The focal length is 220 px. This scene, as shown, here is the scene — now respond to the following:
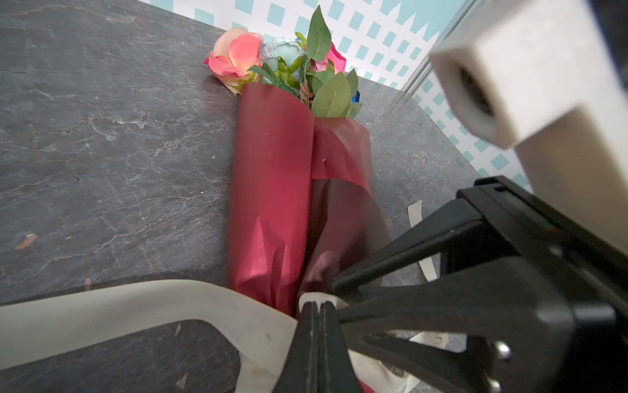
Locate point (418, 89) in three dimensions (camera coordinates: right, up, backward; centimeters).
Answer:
(28.4, 26.6, -62.5)

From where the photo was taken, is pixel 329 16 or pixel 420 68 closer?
pixel 329 16

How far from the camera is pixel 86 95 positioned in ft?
0.436

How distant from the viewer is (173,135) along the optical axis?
151mm

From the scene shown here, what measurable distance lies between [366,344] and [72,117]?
199mm

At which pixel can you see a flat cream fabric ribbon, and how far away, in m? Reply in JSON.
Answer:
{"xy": [136, 306], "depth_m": 0.115}

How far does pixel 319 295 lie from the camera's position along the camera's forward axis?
111 mm

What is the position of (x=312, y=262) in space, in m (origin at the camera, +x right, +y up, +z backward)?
(-0.003, -0.039, -0.126)

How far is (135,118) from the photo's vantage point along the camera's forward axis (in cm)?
14.3

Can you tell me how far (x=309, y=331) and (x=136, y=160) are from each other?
0.140m

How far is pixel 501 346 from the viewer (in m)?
0.075

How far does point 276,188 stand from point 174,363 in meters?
0.105

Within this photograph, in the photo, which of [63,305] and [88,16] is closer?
[63,305]

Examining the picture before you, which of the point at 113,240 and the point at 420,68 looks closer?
the point at 113,240

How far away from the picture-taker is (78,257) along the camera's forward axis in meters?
0.113

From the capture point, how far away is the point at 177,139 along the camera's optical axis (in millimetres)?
151

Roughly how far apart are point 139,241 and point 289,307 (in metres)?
0.093

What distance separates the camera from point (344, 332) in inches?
4.12
